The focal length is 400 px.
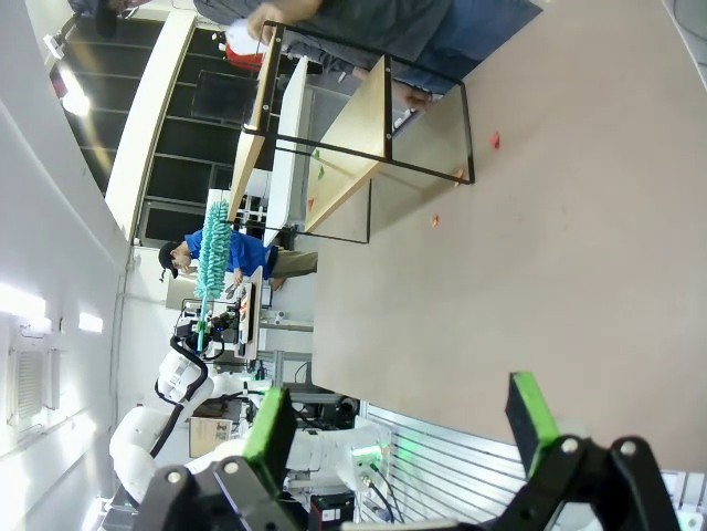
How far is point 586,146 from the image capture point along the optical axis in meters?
0.377

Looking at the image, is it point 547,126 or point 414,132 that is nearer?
point 547,126

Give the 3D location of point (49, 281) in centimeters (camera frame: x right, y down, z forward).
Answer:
(-238.6, 3.0, 261.2)

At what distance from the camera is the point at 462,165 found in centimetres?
60.5

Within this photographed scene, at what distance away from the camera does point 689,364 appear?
24.1 cm

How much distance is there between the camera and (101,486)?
3.820 m

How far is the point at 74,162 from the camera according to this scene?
2.785 meters

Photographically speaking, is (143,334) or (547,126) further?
(143,334)

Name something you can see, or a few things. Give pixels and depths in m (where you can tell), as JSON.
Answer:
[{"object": "turquoise duster", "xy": [212, 249]}, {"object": "table", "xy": [552, 278], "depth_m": 0.417}, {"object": "shelf", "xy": [351, 155]}]

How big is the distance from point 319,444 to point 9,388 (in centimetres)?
238.0

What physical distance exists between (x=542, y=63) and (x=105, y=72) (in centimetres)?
633.0

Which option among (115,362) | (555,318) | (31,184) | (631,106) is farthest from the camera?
(115,362)

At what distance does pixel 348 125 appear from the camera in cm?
69.4

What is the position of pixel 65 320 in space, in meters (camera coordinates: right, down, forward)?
(-2.533, 0.382, 3.003)

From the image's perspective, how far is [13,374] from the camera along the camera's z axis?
2006 mm

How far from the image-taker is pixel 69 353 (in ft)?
10.207

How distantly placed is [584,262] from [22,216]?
297.0 cm

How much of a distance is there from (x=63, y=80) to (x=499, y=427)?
5.996m
